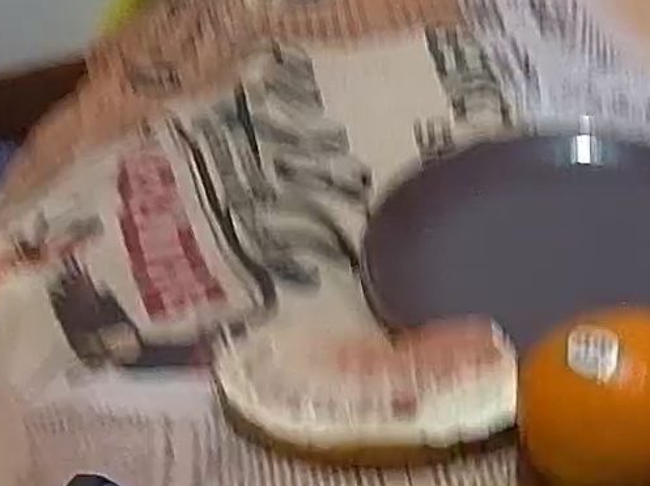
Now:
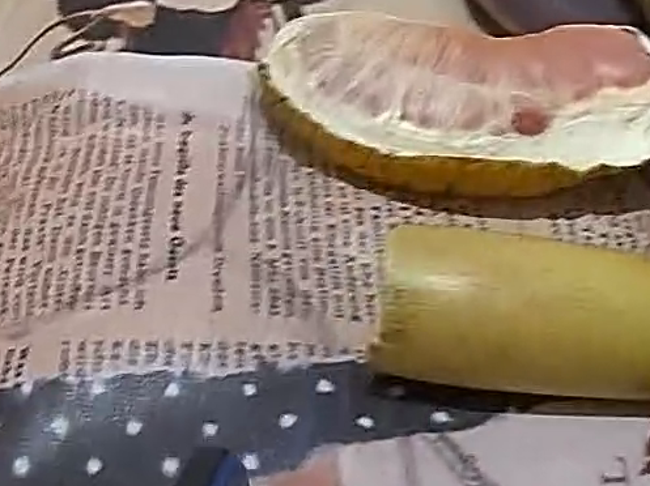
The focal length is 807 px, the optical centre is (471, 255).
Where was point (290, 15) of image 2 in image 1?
[236, 332]
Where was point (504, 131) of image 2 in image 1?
[387, 418]
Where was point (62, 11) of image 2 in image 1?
[68, 338]
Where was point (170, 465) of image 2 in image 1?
out of view
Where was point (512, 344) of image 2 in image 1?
out of view
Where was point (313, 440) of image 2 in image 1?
out of view
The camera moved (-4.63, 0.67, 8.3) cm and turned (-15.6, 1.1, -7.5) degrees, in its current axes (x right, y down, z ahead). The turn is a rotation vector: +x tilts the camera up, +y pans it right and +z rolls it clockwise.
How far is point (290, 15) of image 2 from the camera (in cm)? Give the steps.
In image 1: (236, 332)
Lens distortion: too large to triangulate
Depth ≈ 24.3 cm
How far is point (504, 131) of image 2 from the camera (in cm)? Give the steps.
In image 1: (387, 418)
Lens distortion: small
Corrected for the turn = (387, 418) rotated by (15.6, -1.1, 7.5) degrees = (367, 184)
Parallax in x = 367 - 504 = -137 px
Pixels from centre = 367 - 471 = -104 px
Depth = (focal length · move right - pixels from centre · move ahead) / parallax = (807 · (-4.63) - (-104) · 8.3) / (-137) = (-3736.41 - (-863.2)) / (-137) = -2873.21 / (-137) = 21.0 cm
